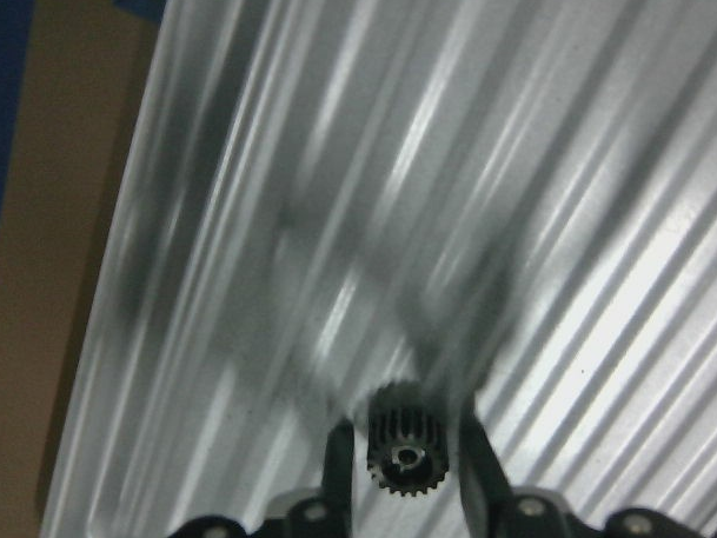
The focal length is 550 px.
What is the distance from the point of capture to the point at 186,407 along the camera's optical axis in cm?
15.2

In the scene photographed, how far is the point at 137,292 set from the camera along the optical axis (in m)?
0.14

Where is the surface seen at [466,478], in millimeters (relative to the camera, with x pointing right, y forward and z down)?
(28, 144, 55)

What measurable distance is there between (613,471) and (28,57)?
0.600 feet

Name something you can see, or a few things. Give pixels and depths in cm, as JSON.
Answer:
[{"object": "tray", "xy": [552, 219], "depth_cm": 12.9}]

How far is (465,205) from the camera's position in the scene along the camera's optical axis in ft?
0.42

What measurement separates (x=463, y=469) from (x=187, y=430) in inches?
3.05

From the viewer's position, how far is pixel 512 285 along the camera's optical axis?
0.14 metres

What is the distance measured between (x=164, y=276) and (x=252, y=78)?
0.05 meters

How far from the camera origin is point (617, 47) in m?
0.11

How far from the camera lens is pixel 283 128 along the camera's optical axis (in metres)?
0.12

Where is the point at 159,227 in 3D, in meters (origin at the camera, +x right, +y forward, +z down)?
(-0.048, 0.132, -0.010)

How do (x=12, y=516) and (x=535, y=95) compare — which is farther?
(x=12, y=516)

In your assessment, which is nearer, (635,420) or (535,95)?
(535,95)

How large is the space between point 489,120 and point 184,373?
101 mm

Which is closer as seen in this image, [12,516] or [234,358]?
[234,358]

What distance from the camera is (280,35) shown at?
0.12 m

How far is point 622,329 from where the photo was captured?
139mm
